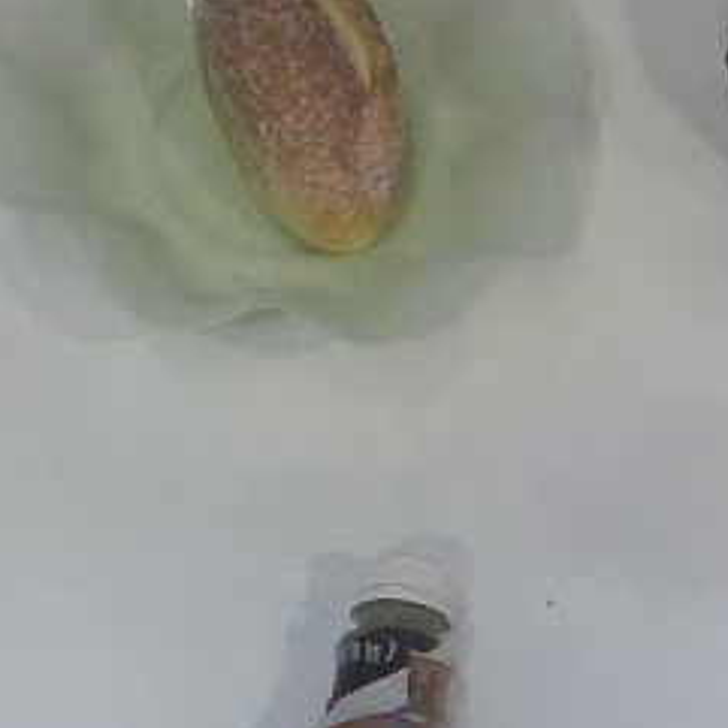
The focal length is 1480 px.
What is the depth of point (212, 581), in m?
0.499
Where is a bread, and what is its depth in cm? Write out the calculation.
Pixel: (297, 58)
Edge pixels: (218, 120), (397, 90)
Apparent size = √((397 - 218)² + (120 - 90)²) = 181 px
Real size ≈ 6.3 cm
Depth = focal length × real size / apparent size = 1480 × 6.3 / 181 = 51.5 cm
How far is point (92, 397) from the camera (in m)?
0.514
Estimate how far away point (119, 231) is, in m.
0.528
